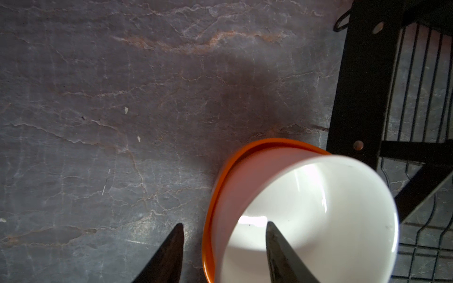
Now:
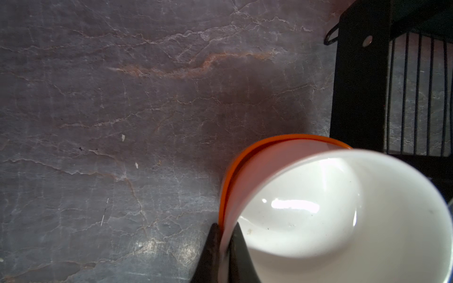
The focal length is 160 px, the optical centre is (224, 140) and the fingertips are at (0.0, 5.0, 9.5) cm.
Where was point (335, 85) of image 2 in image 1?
[340, 75]
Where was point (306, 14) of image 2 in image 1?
out of view
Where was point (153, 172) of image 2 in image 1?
[154, 146]
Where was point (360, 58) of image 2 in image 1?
[368, 47]
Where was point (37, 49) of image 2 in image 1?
[38, 10]
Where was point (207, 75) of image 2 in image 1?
[213, 53]
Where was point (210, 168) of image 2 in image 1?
[211, 147]
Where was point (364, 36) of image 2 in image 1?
[375, 23]
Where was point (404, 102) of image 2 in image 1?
[405, 97]
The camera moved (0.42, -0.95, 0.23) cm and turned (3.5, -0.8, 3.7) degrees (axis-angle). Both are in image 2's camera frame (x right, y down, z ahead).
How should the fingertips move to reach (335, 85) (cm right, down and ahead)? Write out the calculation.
Match in image 1: (340, 75)
Lens distortion: small
Without the rotation = (340, 75) rotated by (-3.5, 0.8, -3.7) degrees = (337, 78)
Shift in y = 78 - 85 = -7 px, too small to triangulate
Depth ~ 16.5 cm
Right of the camera ~ 11.5 cm
Down from the camera ~ -5.3 cm
Offset = (right, down, depth) - fingertips = (11.5, -5.3, 16.5) - (0.0, 5.0, 9.5) = (11.5, -10.3, 7.0) cm
Between the fingers? no
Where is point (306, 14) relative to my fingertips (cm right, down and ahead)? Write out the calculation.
Match in image 1: out of view, so can't triangulate
Depth ~ 19.2 cm
Right of the camera ~ 9.9 cm
Down from the camera ~ -14.2 cm
Offset = (right, down, depth) - fingertips = (9.9, -14.2, 19.2) - (0.0, 5.0, 9.5) = (9.9, -19.2, 9.7) cm
Between the fingers? no
